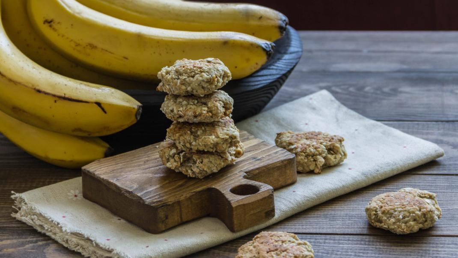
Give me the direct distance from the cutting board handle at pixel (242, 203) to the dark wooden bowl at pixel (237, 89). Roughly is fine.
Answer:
18 centimeters
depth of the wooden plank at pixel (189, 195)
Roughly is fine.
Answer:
72 centimeters
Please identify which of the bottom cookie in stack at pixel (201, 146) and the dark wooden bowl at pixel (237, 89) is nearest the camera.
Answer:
the bottom cookie in stack
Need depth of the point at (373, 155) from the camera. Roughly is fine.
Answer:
83 centimeters
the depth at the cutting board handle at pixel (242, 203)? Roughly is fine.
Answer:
71 centimeters
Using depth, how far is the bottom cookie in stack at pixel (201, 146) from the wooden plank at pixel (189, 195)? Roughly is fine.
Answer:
4 centimeters
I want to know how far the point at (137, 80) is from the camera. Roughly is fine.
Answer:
86 centimeters
